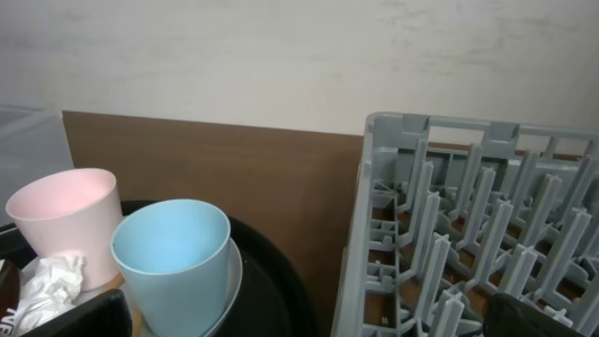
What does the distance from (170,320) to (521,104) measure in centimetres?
56.5

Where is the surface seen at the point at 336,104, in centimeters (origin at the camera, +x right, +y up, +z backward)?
(6.1, 10.6, -61.0)

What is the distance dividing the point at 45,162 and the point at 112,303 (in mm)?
402

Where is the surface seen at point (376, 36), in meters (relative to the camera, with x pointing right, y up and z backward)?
(0.116, 0.198, -0.550)

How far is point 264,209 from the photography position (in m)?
0.433

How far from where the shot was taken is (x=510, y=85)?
1.789 ft

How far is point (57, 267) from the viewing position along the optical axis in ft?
0.892

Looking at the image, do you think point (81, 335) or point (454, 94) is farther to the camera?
point (454, 94)

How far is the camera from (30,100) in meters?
0.724

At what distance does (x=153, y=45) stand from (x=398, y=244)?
0.520 m

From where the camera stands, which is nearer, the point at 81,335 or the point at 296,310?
the point at 81,335

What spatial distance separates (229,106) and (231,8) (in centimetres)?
16.0

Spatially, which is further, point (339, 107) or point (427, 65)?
point (339, 107)

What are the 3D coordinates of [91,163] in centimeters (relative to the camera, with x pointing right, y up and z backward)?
(-30.4, 0.7, -53.3)

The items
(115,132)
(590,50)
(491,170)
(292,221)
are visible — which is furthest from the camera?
(115,132)

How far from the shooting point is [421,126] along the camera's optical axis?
42.4 centimetres

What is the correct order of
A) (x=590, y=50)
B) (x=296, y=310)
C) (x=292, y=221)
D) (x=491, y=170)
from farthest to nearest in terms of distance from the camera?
(x=590, y=50) → (x=292, y=221) → (x=491, y=170) → (x=296, y=310)

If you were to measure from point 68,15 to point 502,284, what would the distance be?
2.426ft

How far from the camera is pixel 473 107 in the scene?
570mm

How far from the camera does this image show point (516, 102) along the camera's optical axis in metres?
0.554

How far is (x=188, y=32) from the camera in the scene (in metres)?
0.601

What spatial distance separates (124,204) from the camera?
0.392m

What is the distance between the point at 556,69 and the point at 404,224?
359mm
